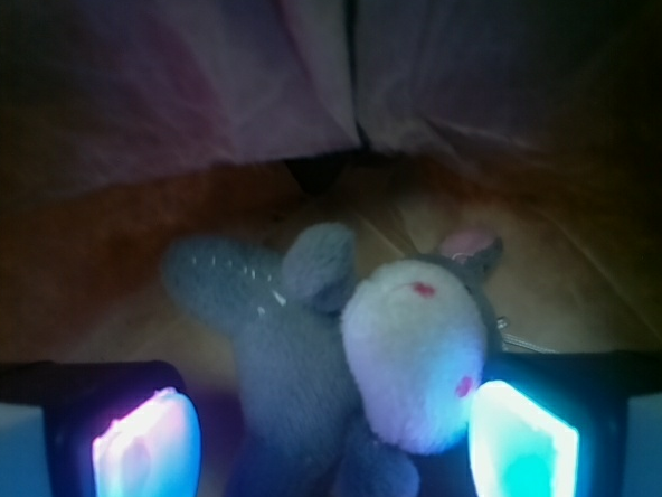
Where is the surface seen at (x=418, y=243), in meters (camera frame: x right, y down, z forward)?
(0.026, -0.002, 0.108)

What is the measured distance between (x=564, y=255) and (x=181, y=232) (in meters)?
0.108

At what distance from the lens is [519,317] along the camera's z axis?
0.100 meters

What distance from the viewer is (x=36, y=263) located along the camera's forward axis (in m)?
0.084

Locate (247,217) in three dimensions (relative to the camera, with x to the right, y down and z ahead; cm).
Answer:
(-2.5, -0.9, 11.0)

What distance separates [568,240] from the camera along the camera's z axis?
0.100 m

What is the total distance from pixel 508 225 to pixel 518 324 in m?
0.028

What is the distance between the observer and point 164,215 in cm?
10.0

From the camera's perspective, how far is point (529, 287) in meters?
0.102

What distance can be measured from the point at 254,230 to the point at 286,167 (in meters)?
0.021

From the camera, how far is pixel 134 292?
0.099 m

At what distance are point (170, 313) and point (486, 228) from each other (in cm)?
9.2

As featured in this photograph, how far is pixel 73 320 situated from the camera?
0.093 m

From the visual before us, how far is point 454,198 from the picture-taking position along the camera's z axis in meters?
0.110

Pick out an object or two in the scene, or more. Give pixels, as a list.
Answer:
- gray animal (352,366)
